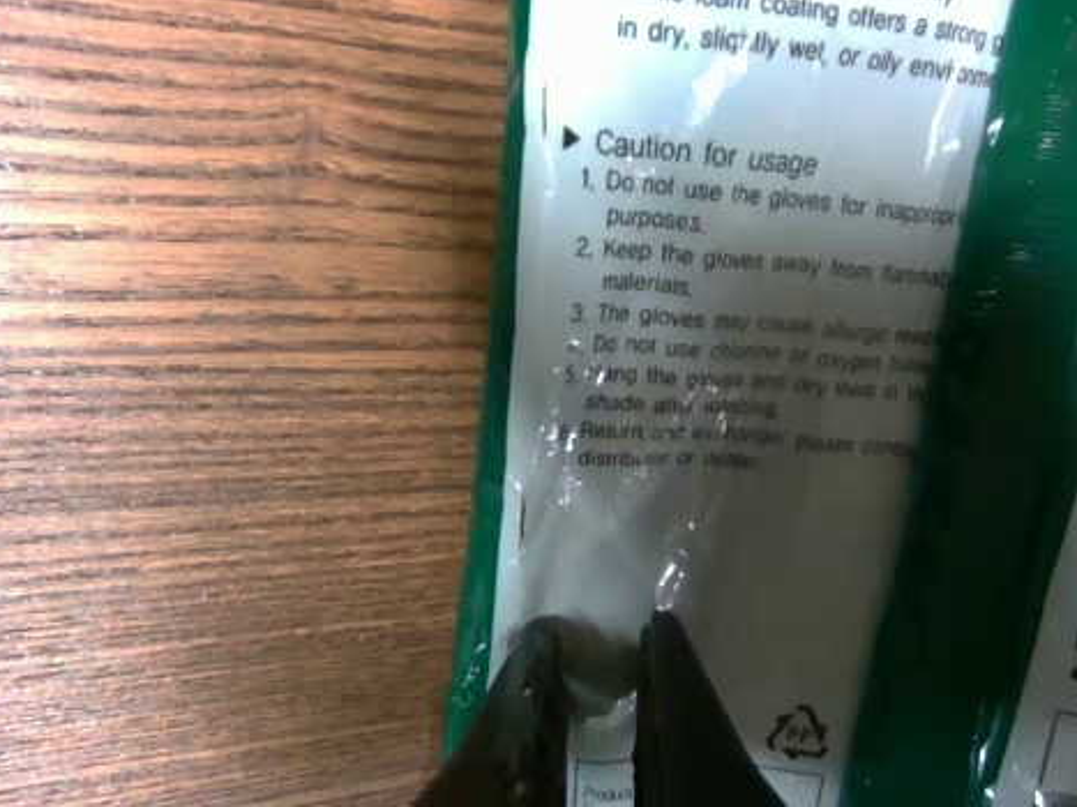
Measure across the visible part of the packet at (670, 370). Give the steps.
Real size ≈ 5.4 cm
Edge pixels: (493, 355), (922, 393)
Size in the image = √((922 − 493)² + (393 − 355)²) = 431 px
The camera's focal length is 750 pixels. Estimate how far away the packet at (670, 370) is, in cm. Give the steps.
Distance from the camera = focal length × real size ÷ size in the image = 750 × 5.4 ÷ 431 = 9.4 cm
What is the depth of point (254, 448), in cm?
8.4
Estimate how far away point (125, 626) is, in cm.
8.4
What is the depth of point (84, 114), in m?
0.072
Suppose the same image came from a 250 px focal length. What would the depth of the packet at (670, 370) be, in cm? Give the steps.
Distance from the camera = focal length × real size ÷ size in the image = 250 × 5.4 ÷ 431 = 3.1 cm
